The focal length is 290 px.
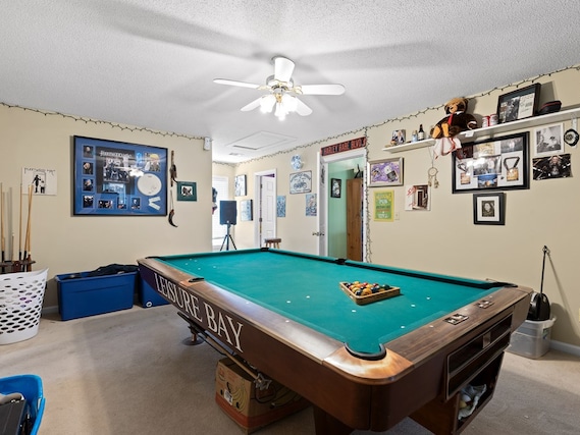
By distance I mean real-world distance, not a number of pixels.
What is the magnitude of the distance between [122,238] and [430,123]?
386cm

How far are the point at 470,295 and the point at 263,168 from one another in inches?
180

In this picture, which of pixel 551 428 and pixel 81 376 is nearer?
pixel 551 428

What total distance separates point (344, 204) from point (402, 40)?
3329 millimetres

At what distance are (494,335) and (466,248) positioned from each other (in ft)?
5.70

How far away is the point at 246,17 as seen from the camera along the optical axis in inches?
65.4

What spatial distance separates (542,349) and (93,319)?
13.5 ft

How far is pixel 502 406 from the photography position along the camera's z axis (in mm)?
1625

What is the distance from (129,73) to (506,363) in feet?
12.0

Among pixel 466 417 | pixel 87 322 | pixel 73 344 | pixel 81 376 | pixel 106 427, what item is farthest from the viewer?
pixel 87 322

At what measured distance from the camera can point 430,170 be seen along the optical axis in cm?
302

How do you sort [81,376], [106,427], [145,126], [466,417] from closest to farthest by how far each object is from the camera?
[466,417] < [106,427] < [81,376] < [145,126]

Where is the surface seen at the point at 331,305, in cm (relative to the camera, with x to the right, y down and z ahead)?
(20, 41, 135)

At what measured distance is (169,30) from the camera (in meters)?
1.80

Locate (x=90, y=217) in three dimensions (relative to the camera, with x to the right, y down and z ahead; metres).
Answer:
(-2.36, 0.00, 3.57)

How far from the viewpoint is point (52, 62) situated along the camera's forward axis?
222cm

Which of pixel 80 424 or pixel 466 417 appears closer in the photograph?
pixel 466 417

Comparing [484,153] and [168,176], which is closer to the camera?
[484,153]

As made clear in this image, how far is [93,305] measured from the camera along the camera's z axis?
3.24 metres

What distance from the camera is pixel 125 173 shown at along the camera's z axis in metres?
3.75

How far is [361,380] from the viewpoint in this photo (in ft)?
2.29

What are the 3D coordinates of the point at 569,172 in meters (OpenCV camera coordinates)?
(2.15, -0.34, 2.16)

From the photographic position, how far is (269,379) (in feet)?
4.84
